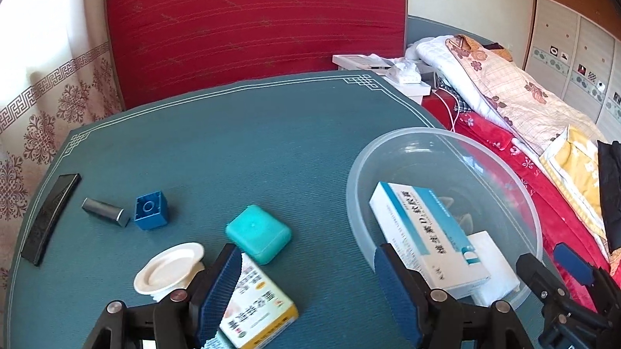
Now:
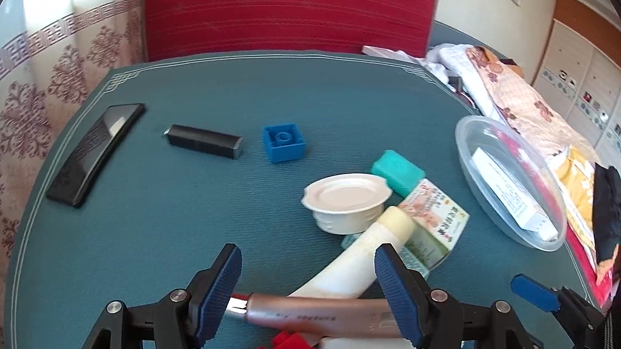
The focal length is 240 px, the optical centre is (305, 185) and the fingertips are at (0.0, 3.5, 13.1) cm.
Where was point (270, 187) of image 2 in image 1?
[135, 258]
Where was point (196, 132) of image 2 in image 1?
[97, 206]
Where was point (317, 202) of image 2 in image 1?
[143, 283]
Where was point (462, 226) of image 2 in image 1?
[272, 318]
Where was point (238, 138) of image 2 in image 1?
[120, 209]
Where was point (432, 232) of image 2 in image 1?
[222, 325]
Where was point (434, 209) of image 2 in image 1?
[235, 295]
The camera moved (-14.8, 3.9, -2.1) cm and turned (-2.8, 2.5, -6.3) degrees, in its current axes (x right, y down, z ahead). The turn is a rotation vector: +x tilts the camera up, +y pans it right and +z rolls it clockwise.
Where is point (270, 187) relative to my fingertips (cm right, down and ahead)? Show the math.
Same point in image 1: (135, 258)
Lens distortion: too large to triangulate
Depth by eye ≈ 20.5 cm
Right of the camera = (x − centre x) × depth ÷ focal length = (270 − 305) × 20.5 ÷ 240 = -3.0 cm
Down from the camera = (y − centre y) × depth ÷ focal length = (187 − 185) × 20.5 ÷ 240 = 0.2 cm
From the fingertips = (right, down, depth) − fingertips = (-3.0, 0.2, 20.5) − (0.0, 3.5, 13.1) = (-3.0, -3.3, 7.4) cm
Would closing now pinch that exact spot? no
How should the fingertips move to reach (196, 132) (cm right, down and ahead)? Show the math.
Same point in image 1: (97, 206)
Lens distortion: too large to triangulate
Depth by eye ≈ 21.3 cm
Right of the camera ≈ -10.6 cm
Down from the camera ≈ -5.2 cm
From the fingertips = (right, down, depth) − fingertips = (-10.6, -5.2, 21.3) − (0.0, 3.5, 13.1) = (-10.6, -8.7, 8.2) cm
Would closing now pinch that exact spot? no
